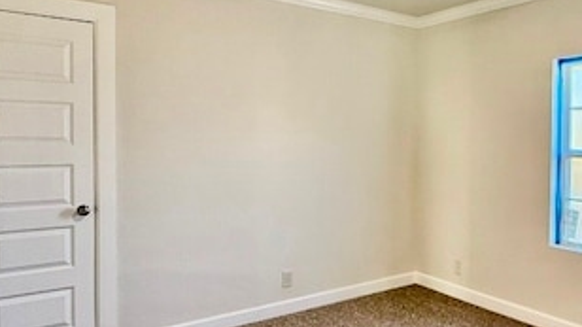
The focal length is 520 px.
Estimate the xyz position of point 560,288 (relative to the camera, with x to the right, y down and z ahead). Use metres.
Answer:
(1.85, 0.86, 3.34)

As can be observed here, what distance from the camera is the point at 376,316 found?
387cm

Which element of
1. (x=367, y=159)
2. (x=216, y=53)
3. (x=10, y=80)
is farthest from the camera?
(x=367, y=159)

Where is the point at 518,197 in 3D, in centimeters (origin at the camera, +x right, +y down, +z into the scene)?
(169, 25, 362)

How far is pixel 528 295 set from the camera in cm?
357

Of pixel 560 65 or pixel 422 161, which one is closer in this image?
pixel 560 65

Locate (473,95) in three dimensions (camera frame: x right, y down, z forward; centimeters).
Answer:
(147, -55, 398)

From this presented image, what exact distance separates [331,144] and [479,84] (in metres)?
1.27

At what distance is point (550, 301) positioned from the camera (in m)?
3.41

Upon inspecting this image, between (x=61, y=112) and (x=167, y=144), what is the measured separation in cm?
62

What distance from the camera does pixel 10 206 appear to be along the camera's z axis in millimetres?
3143

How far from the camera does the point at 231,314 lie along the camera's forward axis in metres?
3.79

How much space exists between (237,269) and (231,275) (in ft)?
0.18

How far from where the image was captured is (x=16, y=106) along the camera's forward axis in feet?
10.2

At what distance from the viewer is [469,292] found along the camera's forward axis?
160 inches

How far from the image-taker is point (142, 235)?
3494 mm

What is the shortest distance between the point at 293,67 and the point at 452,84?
1345 mm

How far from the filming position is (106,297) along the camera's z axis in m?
3.39

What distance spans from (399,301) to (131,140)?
2381mm

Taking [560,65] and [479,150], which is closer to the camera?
[560,65]

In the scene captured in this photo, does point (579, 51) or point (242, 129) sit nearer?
point (579, 51)

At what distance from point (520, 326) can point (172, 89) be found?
114 inches

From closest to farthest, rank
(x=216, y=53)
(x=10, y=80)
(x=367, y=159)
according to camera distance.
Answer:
(x=10, y=80) < (x=216, y=53) < (x=367, y=159)
